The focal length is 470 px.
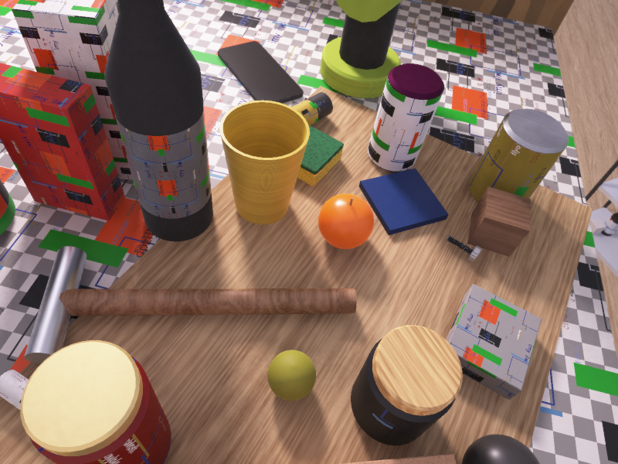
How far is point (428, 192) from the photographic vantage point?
0.580 m

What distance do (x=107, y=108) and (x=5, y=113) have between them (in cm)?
8.9

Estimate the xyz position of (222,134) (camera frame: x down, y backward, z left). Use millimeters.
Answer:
(-95, -451, 83)

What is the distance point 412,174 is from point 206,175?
269mm

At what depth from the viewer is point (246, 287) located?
482mm

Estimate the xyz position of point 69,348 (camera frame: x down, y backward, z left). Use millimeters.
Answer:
(72, -289, 149)

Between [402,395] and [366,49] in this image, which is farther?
[366,49]

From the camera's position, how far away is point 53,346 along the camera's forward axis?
402mm

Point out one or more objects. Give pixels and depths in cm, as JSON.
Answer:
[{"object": "box", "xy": [494, 341], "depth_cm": 44.5}, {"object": "phone", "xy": [259, 73], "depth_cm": 69.8}, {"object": "bolt", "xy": [464, 247], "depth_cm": 53.1}, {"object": "cup", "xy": [263, 138], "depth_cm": 51.9}]

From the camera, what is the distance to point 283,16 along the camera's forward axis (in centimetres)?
82.0

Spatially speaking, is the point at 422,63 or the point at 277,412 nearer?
the point at 277,412

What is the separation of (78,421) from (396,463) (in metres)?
0.221

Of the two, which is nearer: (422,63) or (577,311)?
(577,311)

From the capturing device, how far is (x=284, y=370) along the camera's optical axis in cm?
39.1

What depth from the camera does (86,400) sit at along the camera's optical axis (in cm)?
27.1

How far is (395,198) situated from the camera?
22.36 inches

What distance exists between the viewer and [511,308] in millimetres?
470

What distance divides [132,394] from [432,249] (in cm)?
36.9
